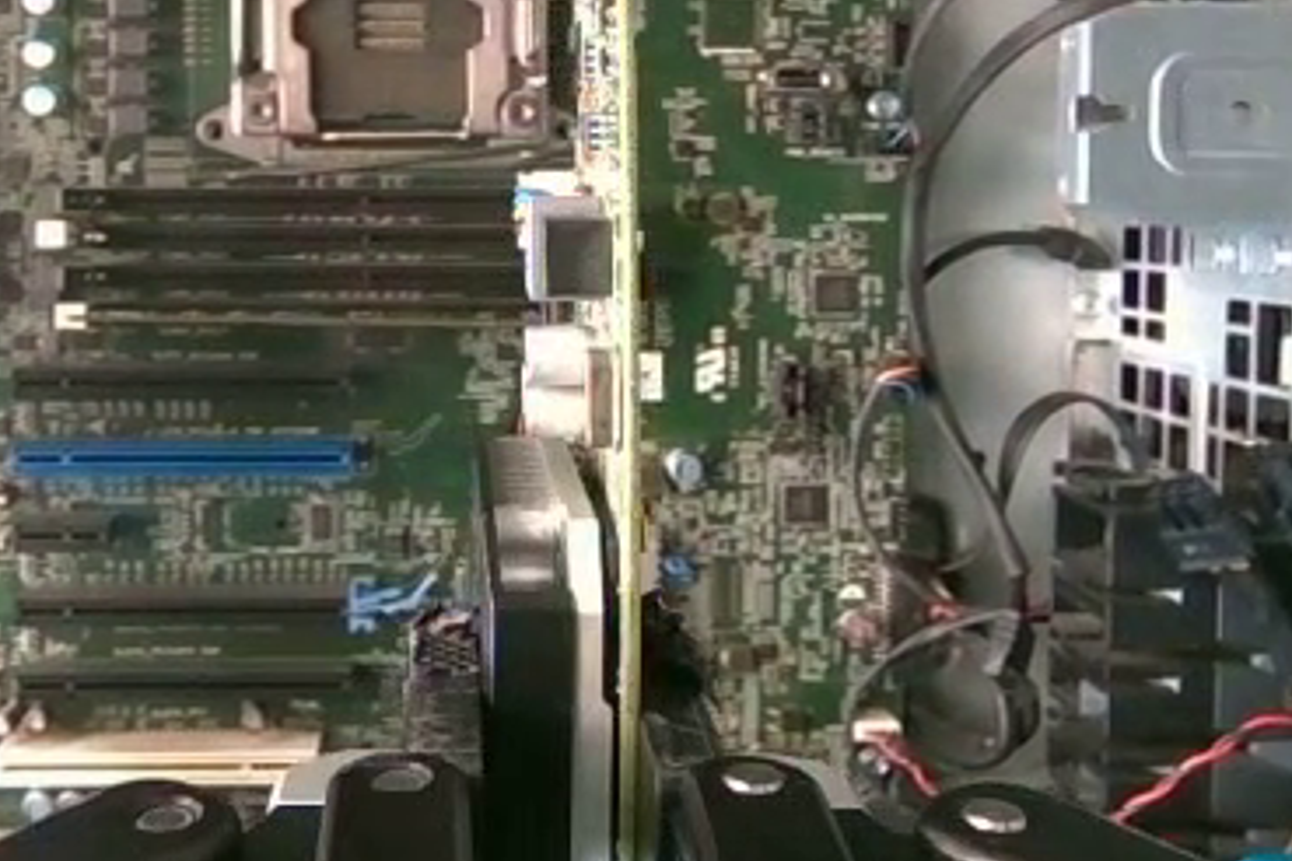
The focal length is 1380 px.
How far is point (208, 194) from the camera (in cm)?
36.8
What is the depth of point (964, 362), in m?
0.395
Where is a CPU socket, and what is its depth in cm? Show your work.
Location: (379, 43)
Opposite edges: (232, 26), (544, 26)
Size in the image = 544 - 232 = 312 px
Real size ≈ 8.3 cm
Depth = focal length · real size / size in the image = 1380 · 8.3 / 312 = 36.7 cm
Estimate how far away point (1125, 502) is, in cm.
30.6
